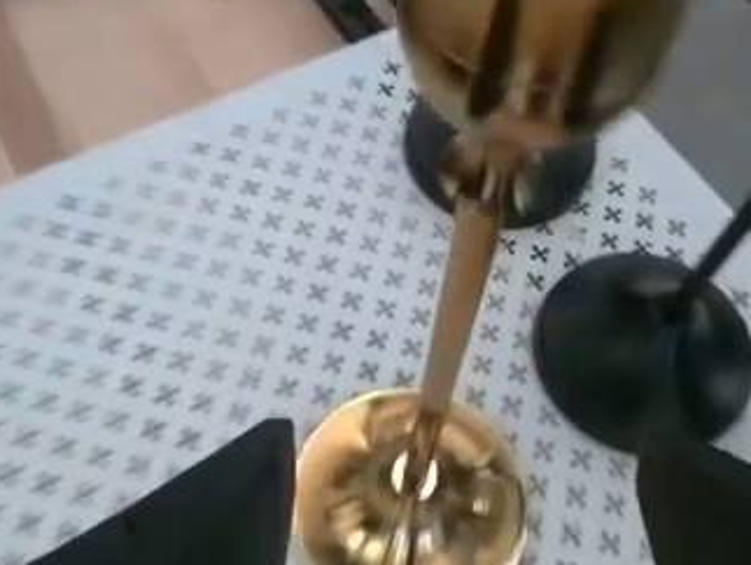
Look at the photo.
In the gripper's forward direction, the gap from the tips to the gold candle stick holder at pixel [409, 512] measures 7.2 centimetres.
